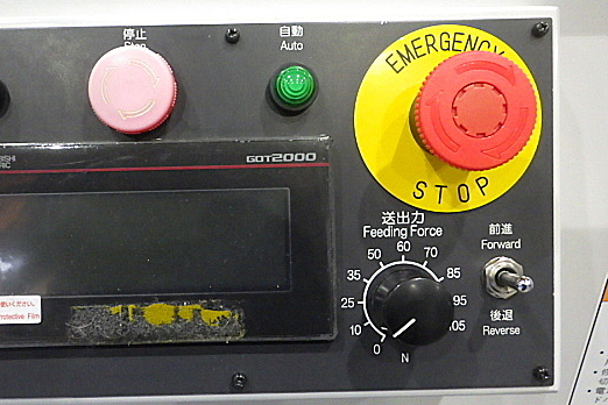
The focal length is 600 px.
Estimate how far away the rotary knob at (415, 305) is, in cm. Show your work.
Edge pixels: (365, 304), (454, 305)
Physical span ≈ 3.2 cm
Span in the image = √((454 − 365)² + (305 − 304)²) = 89 px
Distance = focal length × physical span / span in the image = 600 × 3.2 / 89 = 21.6 cm
